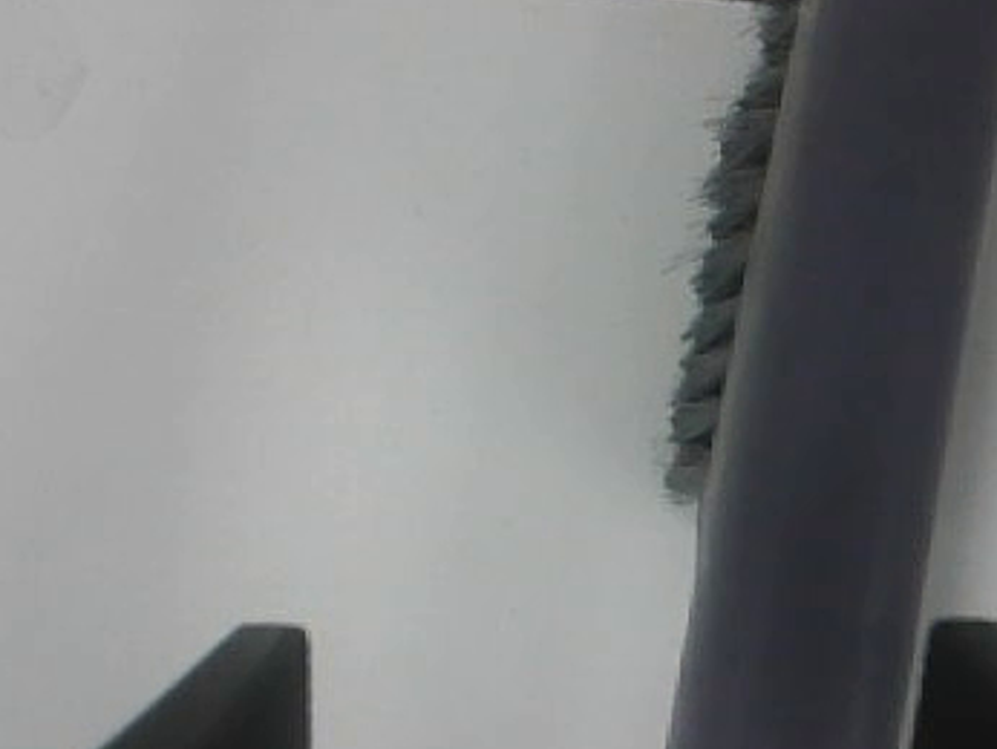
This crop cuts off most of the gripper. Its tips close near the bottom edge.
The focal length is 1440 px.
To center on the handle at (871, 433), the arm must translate right.
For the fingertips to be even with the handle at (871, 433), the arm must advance 6 centimetres.
